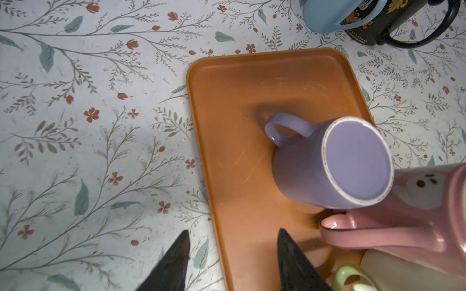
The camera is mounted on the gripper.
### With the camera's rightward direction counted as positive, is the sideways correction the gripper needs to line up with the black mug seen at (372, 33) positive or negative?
Positive

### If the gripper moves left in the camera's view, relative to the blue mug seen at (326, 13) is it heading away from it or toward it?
Away from it

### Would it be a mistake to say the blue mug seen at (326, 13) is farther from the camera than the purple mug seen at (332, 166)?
No

